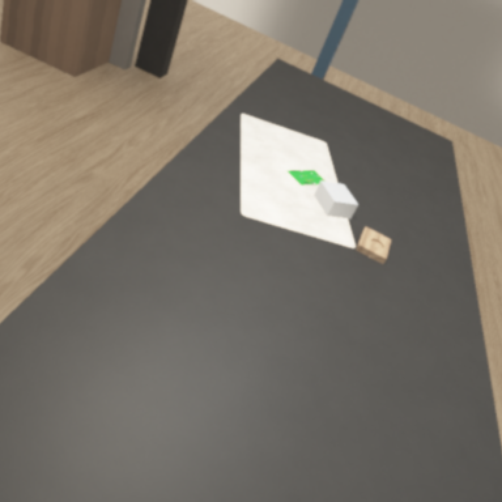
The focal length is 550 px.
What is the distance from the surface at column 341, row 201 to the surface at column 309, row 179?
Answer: 13.2 cm
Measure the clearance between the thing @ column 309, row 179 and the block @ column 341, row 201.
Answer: 3.4 cm
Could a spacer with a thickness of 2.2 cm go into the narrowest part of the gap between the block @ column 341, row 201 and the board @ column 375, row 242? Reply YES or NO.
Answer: YES
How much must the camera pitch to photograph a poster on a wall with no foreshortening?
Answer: 34 degrees
